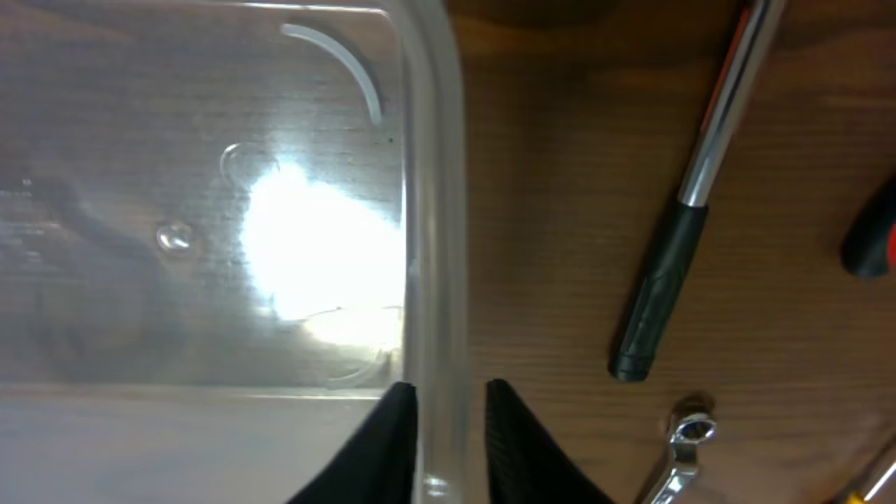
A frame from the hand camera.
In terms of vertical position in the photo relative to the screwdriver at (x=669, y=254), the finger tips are further down.
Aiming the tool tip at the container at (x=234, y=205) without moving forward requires 75 millimeters left and 19 millimeters up.
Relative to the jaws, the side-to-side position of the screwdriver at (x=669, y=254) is 80 millimeters right.
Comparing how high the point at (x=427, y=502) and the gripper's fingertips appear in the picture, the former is lower.
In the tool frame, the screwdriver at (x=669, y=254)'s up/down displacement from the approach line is 3 millimeters up.
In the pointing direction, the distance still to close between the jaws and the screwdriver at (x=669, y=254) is 75 millimeters.
